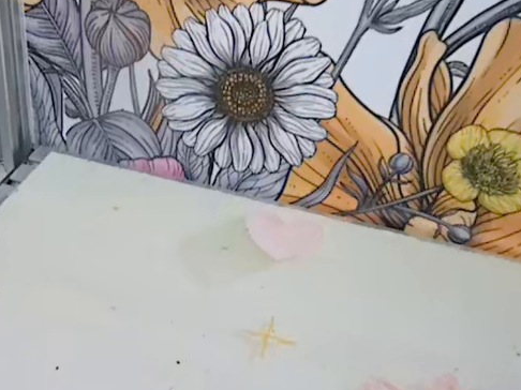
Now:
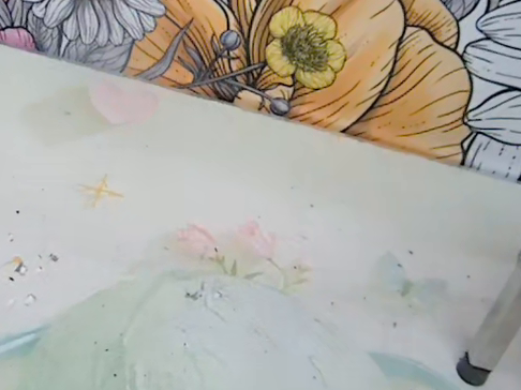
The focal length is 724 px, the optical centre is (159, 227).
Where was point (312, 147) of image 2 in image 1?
[506, 282]
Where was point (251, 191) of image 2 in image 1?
[441, 336]
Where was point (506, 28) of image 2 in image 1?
out of view
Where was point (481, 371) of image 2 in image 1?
out of view
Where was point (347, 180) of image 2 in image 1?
out of view
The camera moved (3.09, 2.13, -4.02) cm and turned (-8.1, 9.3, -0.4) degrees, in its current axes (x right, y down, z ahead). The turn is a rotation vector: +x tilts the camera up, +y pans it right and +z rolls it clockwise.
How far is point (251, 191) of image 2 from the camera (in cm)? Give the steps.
Same point in image 1: (441, 336)
Lens distortion: small, but non-square pixels can throw off triangulation
Depth by eye ≈ 47.3 cm
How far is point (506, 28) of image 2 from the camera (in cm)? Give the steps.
Same point in image 1: out of view, so can't triangulate
Depth by eye ≈ 48.4 cm
